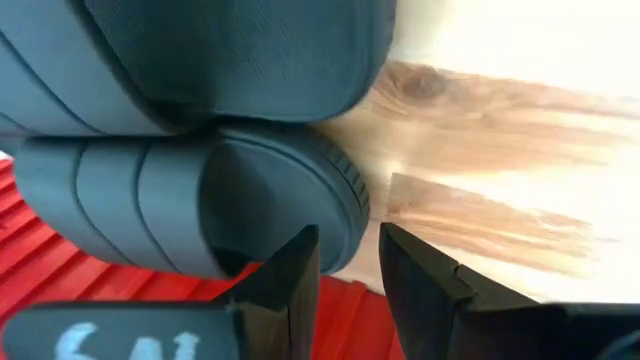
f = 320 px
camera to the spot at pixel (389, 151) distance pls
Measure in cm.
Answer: 11.9 centimetres from the camera.
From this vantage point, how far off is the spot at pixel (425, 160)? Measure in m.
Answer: 0.115 metres from the camera.
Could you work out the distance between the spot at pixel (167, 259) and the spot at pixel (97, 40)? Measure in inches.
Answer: Approximately 3.8 inches.
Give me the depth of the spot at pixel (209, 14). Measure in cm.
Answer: Maybe 8.1 centimetres.
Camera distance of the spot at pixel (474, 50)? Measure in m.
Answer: Maybe 0.084 metres.
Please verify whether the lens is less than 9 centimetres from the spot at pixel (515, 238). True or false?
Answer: False.
